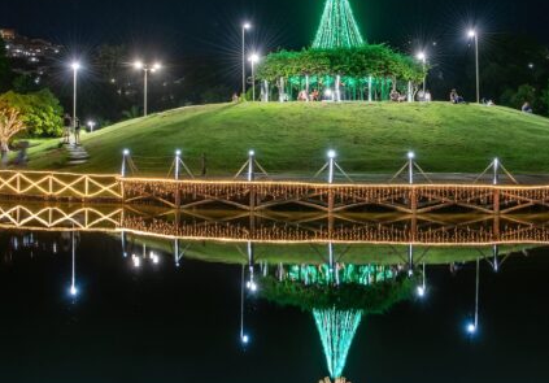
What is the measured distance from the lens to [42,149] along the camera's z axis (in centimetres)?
5977

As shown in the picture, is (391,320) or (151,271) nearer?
(391,320)

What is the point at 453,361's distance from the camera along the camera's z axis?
18099 millimetres

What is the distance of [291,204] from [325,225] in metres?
4.56

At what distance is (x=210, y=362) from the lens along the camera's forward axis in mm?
18310

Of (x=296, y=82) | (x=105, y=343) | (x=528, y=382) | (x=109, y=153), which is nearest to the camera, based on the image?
(x=528, y=382)

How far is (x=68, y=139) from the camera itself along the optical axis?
201ft

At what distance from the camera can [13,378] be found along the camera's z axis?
17.3 metres

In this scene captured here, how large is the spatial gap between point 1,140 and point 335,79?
2709 centimetres

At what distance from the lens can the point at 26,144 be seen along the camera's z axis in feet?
197

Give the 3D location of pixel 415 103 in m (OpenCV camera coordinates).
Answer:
(11.28, -7.02, 63.69)

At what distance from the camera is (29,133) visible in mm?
80195

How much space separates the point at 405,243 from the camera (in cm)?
3232

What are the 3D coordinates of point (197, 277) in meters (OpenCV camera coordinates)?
(-2.46, 2.75, 26.75)

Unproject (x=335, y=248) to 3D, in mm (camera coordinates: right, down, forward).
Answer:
(2365, 2182, 31377)

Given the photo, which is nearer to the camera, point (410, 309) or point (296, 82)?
point (410, 309)

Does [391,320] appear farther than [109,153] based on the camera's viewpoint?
No

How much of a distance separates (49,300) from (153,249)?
780 centimetres

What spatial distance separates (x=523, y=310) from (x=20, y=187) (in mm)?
32904

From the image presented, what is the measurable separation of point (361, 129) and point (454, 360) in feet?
127

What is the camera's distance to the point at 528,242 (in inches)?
1275

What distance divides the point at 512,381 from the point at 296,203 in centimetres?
2507

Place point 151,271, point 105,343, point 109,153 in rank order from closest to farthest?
point 105,343, point 151,271, point 109,153
